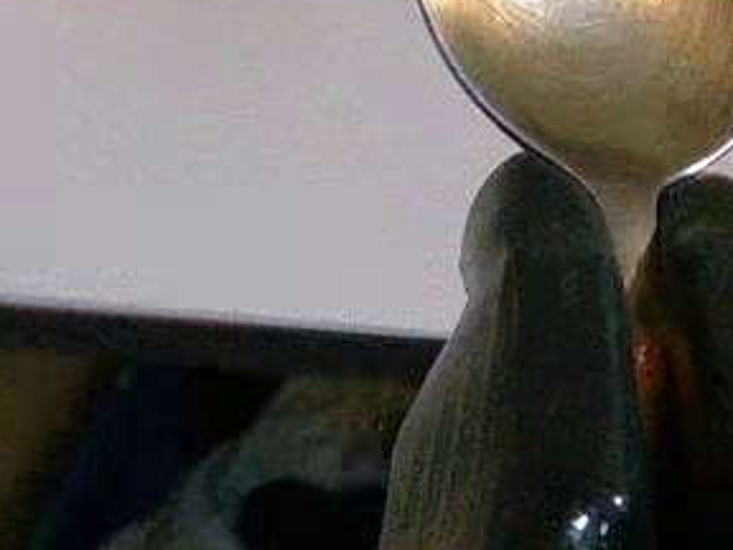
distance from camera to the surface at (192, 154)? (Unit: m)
Maybe 0.328 metres.

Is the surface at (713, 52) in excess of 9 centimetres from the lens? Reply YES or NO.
YES

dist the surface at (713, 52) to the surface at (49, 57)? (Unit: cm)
That's roughly 32.3 centimetres.

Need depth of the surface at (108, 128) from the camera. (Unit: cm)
Maybe 34.2 centimetres.

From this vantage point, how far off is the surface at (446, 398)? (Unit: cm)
Approximately 6.8 centimetres.

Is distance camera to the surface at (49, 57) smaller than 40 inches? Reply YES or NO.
YES

